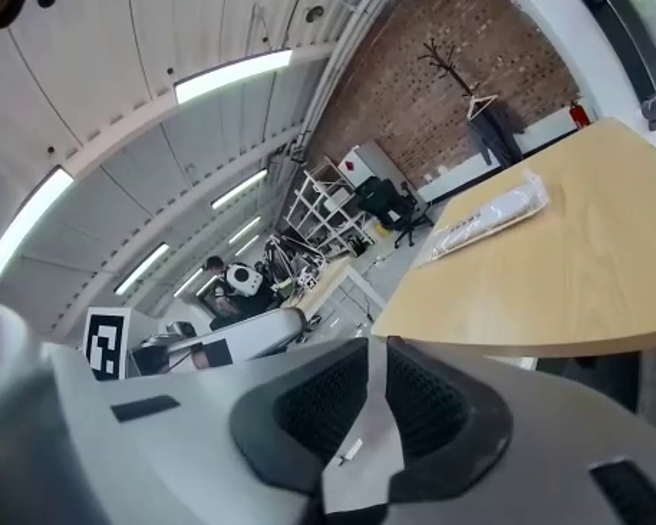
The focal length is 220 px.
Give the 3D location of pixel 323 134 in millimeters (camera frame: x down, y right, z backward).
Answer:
(-2408, -164, -3728)

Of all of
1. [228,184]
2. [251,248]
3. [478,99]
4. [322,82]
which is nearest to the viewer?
[478,99]

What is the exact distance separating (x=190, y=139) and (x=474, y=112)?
3.277 metres

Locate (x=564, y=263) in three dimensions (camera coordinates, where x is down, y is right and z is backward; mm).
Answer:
(12, 300, -180)

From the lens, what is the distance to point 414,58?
1.734 meters

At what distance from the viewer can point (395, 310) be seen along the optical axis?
0.472m

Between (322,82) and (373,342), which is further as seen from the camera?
(322,82)

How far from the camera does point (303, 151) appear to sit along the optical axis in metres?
4.411

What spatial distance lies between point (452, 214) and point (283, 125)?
13.233 ft

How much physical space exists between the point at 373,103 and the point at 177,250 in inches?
191.98

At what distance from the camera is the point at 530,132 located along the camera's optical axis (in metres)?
1.400

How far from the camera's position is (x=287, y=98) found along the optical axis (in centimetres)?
290.5

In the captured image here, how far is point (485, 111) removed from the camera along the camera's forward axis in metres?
1.489

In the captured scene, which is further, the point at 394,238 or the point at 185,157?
the point at 394,238

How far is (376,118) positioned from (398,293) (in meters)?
3.184

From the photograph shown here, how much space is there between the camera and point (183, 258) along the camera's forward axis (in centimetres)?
482.4

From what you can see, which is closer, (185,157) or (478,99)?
(478,99)

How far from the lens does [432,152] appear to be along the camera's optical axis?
99.21 inches

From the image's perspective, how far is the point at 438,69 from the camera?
65.11 inches

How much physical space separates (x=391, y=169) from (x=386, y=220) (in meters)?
1.033

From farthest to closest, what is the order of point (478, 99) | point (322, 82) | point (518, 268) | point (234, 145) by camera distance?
point (234, 145), point (322, 82), point (478, 99), point (518, 268)

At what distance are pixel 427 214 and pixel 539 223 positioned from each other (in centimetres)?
308.3

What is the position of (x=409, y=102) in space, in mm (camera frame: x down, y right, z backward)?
(-2074, 981, -2216)
